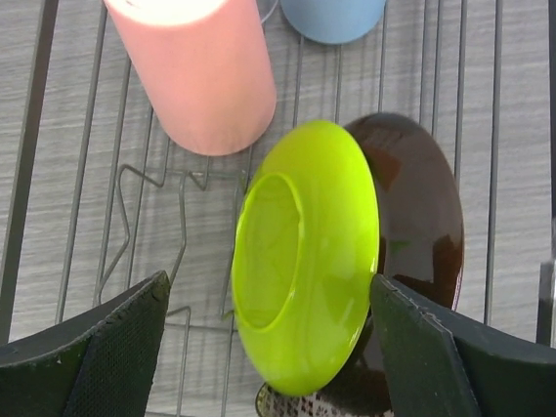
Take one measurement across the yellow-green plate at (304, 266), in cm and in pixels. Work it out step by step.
True span ≈ 13.5 cm
Opposite edges: (287, 393), (323, 121)
Apparent span = √((323 - 287)² + (393 - 121)²) = 274 px
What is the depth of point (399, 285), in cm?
12.9
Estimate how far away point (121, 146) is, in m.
0.296
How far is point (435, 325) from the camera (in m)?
0.093
